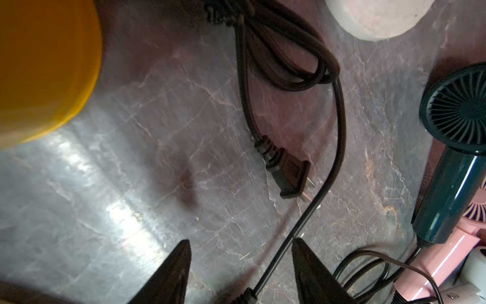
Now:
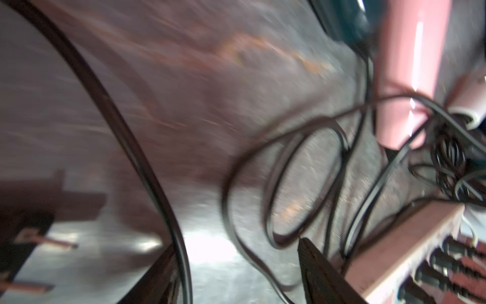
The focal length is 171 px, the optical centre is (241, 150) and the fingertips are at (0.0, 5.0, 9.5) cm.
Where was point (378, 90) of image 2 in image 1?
[412, 263]
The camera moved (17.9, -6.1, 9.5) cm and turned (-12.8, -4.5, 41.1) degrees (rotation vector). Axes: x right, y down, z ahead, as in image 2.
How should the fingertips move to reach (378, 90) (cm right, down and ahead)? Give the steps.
Same point in image 1: (412, 263)
Lens distortion: small
Corrected for the turn = (412, 263) rotated by (12.8, 4.5, -41.1) degrees = (456, 79)
Shift in x = 456 - 378 = 78 px
Pixels from centre = 456 - 241 = 215 px
Depth = (focal length * move right - pixels from centre * move ahead) / shift = (171 * 17.9 - 215 * 9.5) / 78 = (3060.9 - 2042.5) / 78 = 1018.4 / 78 = 13.1 cm
Right of the camera: about 10.6 cm
Down from the camera: about -4.4 cm
From the fingertips = (right, down, depth) - fingertips = (10.6, -4.4, 13.1) - (0.0, 5.0, 9.5) = (10.6, -9.4, 3.6) cm
Between the fingers? no
